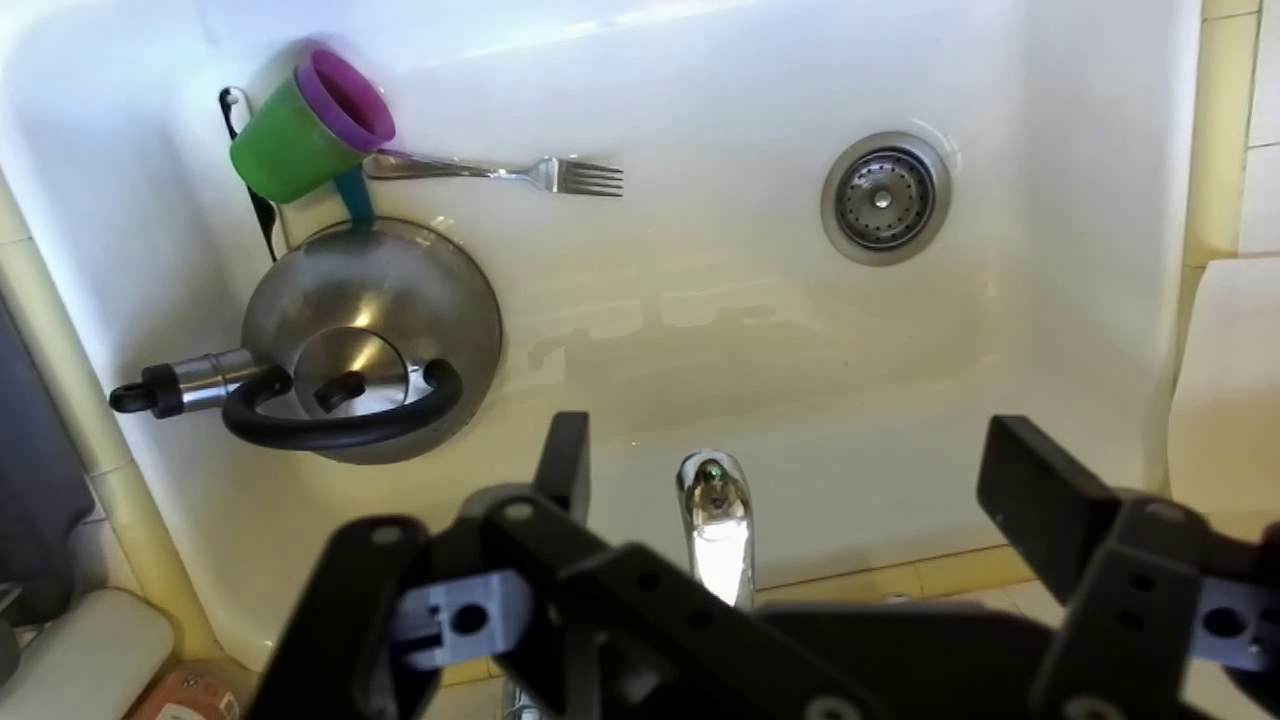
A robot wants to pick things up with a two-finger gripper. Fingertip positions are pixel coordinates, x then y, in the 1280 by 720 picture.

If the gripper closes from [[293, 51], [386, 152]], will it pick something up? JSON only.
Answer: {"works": true}

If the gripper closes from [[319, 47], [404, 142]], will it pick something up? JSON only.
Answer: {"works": false, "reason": "slips"}

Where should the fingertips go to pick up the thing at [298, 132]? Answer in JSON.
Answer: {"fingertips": [[289, 65], [361, 170]]}

